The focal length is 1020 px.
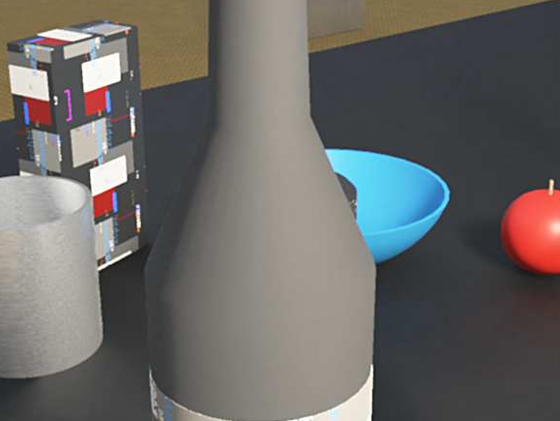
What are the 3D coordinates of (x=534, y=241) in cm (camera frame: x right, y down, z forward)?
(18.0, 2.2, 72.5)

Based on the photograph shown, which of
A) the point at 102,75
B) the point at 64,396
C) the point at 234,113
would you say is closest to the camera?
the point at 234,113

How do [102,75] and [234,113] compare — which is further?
[102,75]

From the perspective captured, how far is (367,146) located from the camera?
3.361 feet

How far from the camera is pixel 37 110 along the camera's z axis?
69.8 centimetres

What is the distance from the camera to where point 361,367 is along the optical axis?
331mm

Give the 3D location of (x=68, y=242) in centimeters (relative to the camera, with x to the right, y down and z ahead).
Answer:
(-12.6, 1.9, 60.7)

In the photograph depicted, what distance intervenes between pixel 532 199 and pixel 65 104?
13.24 inches

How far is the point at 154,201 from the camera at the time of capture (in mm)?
889

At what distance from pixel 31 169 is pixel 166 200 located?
0.614 feet

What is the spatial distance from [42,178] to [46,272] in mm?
87

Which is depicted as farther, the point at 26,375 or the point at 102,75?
the point at 102,75

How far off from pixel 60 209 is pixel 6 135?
421mm

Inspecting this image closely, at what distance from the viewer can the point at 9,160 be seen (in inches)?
38.94

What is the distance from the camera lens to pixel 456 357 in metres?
0.645

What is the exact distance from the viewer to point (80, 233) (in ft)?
2.021

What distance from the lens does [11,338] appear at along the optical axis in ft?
2.011

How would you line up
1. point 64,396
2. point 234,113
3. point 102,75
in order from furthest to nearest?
point 102,75 → point 64,396 → point 234,113

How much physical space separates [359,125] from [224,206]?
2.610 feet

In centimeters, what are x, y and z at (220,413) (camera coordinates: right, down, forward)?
(-1.9, 6.3, 31.8)

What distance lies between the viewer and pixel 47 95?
2.256 feet

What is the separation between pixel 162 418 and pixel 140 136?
45.5 centimetres
